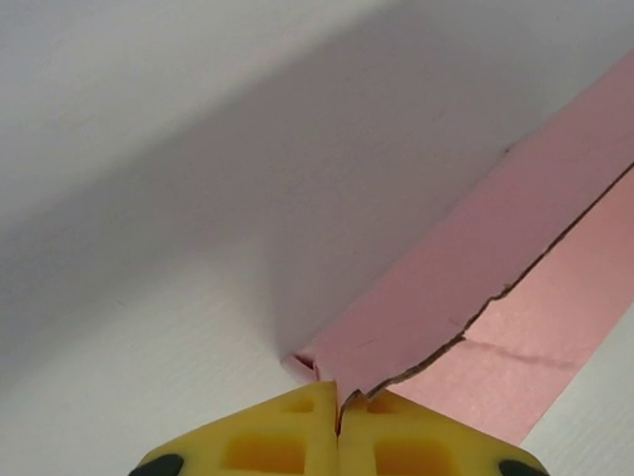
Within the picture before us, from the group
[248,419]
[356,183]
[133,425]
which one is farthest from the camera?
[356,183]

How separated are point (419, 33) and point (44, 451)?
24.3cm

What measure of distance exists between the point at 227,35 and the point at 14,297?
139 mm

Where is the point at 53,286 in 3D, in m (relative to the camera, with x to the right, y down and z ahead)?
(-0.102, 0.019, 0.194)

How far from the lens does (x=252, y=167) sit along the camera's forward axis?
0.21 metres

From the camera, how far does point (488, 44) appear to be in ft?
0.81

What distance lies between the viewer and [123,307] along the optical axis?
19.8 cm

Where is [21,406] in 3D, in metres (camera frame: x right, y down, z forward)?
(-0.110, 0.063, 0.188)

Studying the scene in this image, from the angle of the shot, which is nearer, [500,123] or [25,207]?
[25,207]

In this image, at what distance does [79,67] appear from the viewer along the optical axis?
20.5 cm

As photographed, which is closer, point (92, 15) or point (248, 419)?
point (248, 419)

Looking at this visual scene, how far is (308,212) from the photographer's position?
0.22 m

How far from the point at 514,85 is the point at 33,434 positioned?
264mm

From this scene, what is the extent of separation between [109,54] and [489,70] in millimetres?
180

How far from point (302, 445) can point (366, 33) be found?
210 mm

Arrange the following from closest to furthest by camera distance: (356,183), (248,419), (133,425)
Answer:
(248,419), (133,425), (356,183)

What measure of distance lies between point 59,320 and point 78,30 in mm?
120

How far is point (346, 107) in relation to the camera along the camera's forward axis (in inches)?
8.95

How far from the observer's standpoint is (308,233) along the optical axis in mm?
217

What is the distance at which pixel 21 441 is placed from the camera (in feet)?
0.61

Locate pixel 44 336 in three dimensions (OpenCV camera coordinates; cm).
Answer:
(-10.4, 3.7, 19.2)

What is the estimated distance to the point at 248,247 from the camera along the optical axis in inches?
8.31
